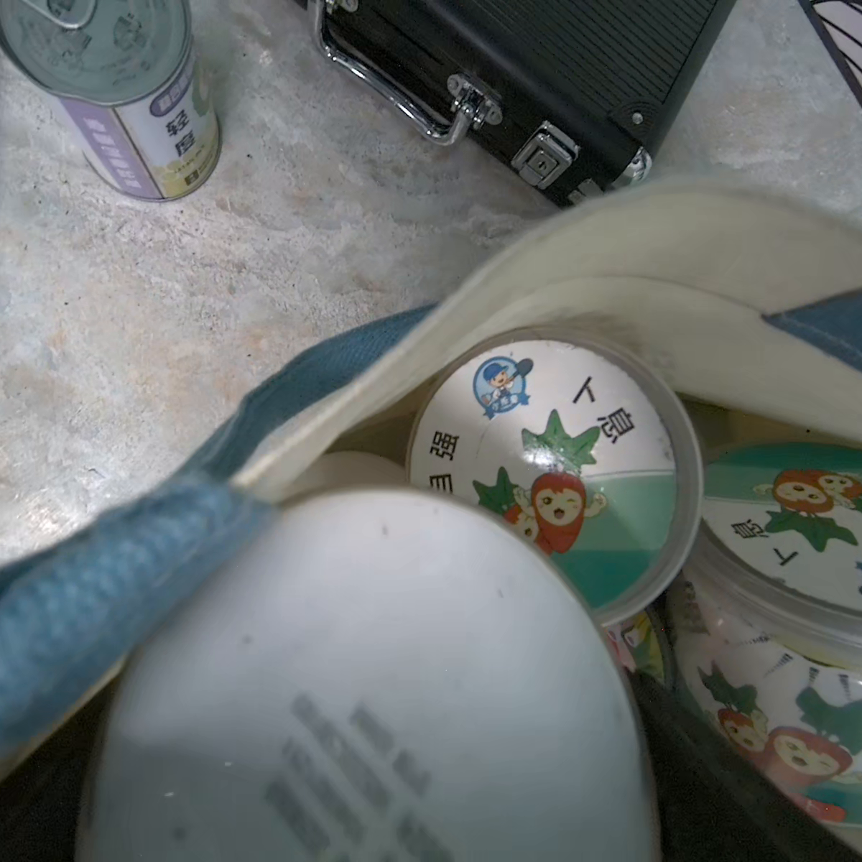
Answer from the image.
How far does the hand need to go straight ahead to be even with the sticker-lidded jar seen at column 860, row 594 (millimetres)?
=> approximately 32 mm
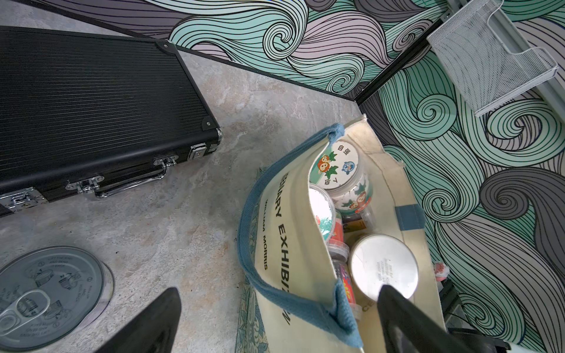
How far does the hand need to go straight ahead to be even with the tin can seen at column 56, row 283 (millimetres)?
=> approximately 53 mm
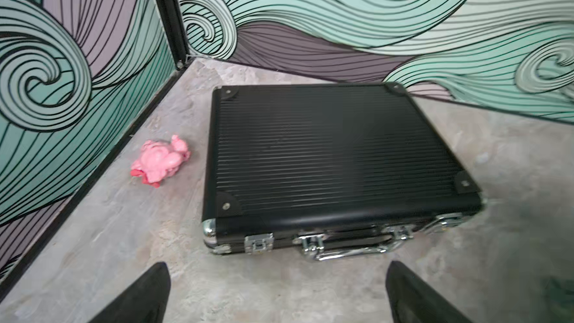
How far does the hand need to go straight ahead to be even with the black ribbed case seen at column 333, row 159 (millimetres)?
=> approximately 151 mm
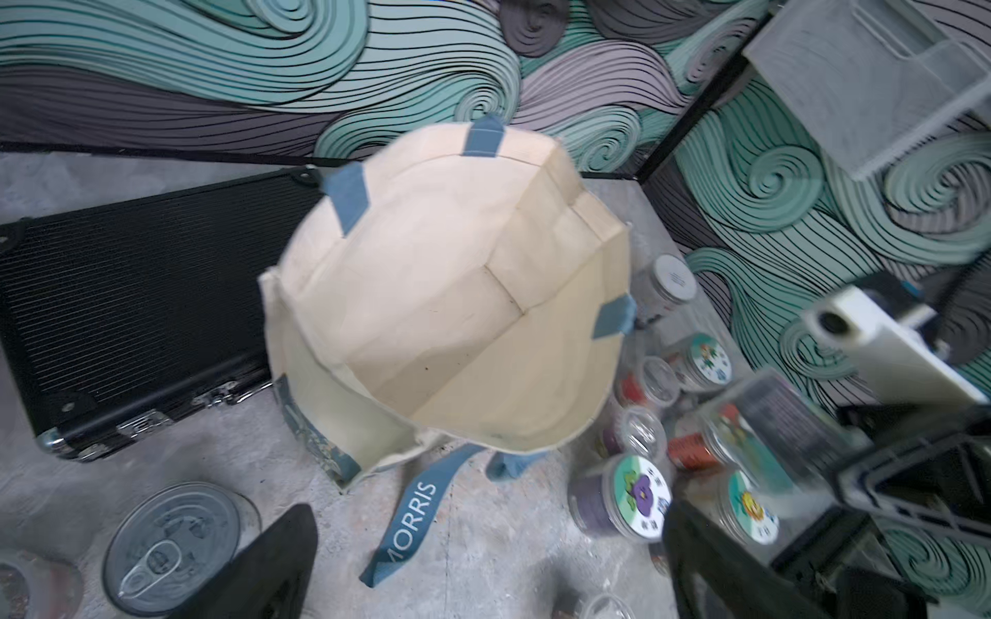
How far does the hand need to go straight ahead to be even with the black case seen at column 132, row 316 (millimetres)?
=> approximately 206 mm
